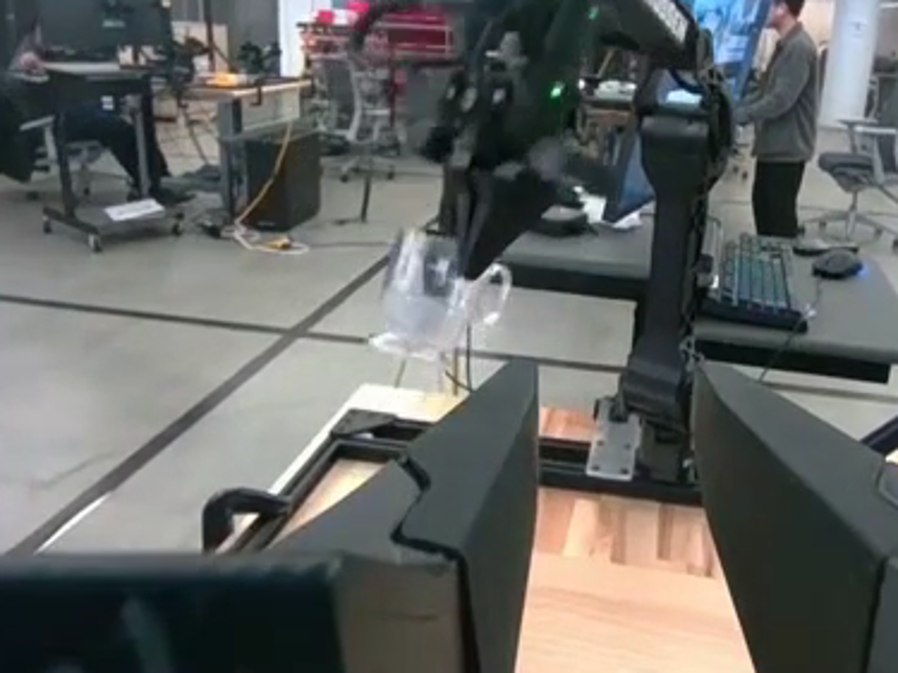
Operator: Could you work out how far sideways the hand must move to line up with the cup at (x=437, y=302)?
[A] left: 9 centimetres [B] right: 9 centimetres
Robot: A
Operator: Measured only along the gripper's pointing direction, how far away from the fingertips is the cup at (x=437, y=302)?
[A] 118 centimetres [B] 67 centimetres [C] 38 centimetres
Robot: C
